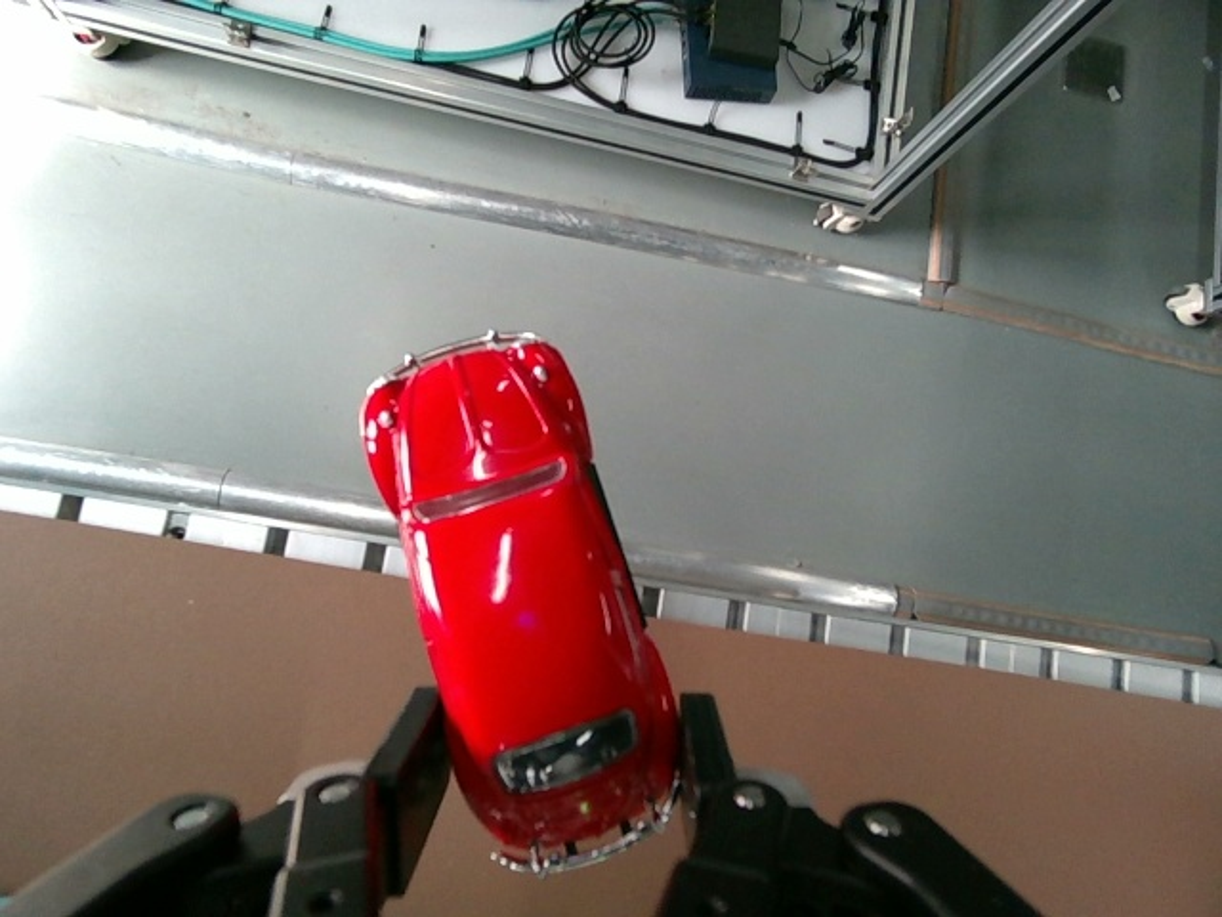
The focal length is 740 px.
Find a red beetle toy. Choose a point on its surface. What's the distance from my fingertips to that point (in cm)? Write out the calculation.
Where the fingertips would meet: pixel (567, 731), depth ≈ 16.4 cm
Red beetle toy: pixel (562, 726), depth ≈ 12.8 cm
Forward = object depth − fingertip depth = 12.8 − 16.4 = -3.6 cm
Right of the fingertips ≈ 0.2 cm
Down from the fingertips ≈ -1.4 cm
Straight-line distance = √(forward² + right² + down²) = √((-3.6)² + 0.2² + (-1.4)²) = 3.9 cm
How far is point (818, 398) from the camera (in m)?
1.17
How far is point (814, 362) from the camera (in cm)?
117.5
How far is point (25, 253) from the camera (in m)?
1.01
